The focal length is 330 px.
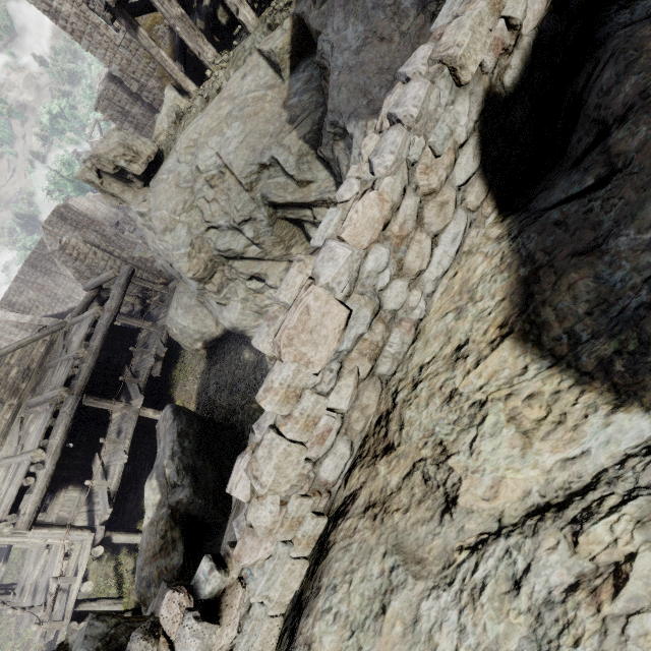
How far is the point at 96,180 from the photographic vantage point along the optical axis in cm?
1244

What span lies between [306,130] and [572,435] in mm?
7997

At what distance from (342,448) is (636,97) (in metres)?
2.00

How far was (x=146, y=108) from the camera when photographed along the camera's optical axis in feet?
81.7

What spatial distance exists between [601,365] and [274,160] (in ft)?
26.8

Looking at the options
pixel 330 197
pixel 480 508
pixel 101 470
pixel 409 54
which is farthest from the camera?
pixel 101 470

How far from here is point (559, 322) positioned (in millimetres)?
1291

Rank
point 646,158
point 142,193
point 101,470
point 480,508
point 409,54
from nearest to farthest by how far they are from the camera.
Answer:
point 480,508 → point 646,158 → point 409,54 → point 142,193 → point 101,470

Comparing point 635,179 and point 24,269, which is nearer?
point 635,179

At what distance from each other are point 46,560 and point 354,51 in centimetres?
2008

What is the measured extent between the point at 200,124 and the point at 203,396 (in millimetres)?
10483

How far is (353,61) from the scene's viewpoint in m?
5.41

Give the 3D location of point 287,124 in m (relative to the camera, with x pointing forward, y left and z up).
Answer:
(7.62, 0.89, 4.71)

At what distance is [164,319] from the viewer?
1622 centimetres

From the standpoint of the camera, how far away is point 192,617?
1.38 m

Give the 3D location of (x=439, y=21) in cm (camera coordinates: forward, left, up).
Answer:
(142, -50, 133)

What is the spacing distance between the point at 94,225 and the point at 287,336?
38.0 metres

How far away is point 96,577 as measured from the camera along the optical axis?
15.6 m

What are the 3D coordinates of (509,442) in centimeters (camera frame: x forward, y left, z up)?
(119, -67, -43)

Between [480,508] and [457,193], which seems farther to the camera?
[457,193]

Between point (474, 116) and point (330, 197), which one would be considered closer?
point (474, 116)

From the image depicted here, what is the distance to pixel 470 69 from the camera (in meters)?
1.30

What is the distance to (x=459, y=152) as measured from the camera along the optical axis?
1.48m
